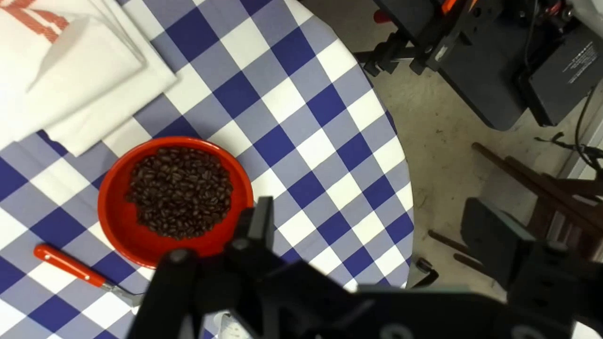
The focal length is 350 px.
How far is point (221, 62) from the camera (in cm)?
40.0
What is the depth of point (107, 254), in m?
0.432
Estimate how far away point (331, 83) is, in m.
0.446
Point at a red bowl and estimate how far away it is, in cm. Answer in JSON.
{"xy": [139, 244], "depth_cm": 39.9}
